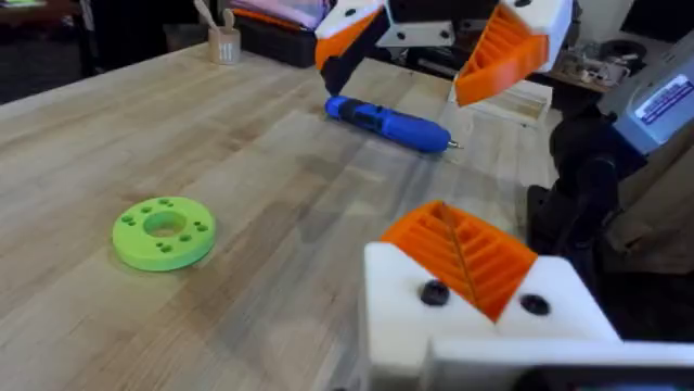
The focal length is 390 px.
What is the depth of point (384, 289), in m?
0.11
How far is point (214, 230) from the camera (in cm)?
40.2
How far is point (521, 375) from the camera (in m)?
0.08
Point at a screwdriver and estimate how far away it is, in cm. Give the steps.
Location: (387, 122)
Edges: (386, 138), (395, 111)
Span in the image = √((395 - 386)² + (138 - 111)²) = 28 px
True span ≈ 4.2 cm
Depth = focal length × true span / span in the image = 390 × 4.2 / 28 = 58.5 cm
